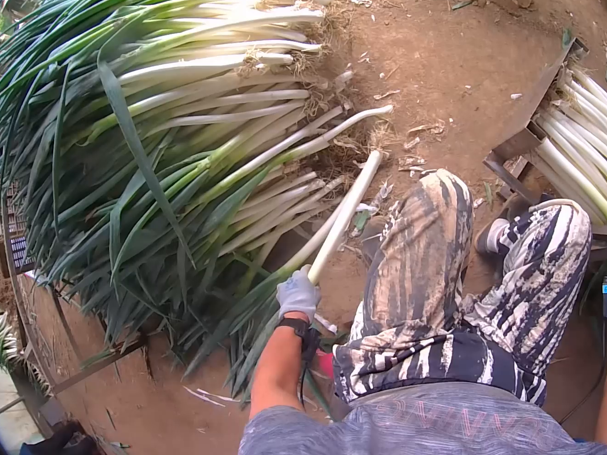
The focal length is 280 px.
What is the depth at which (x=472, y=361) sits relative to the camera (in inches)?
11.28

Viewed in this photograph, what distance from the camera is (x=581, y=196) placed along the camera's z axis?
32.3cm

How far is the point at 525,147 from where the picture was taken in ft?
1.21

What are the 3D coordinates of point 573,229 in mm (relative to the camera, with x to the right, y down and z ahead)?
(329, 6, 231)

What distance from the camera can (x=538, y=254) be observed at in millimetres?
276

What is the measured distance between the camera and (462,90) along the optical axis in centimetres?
62.0

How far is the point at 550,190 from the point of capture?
554 millimetres

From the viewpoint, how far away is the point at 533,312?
0.28 metres

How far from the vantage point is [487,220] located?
62.2 cm

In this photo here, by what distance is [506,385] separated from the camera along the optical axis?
0.856 feet
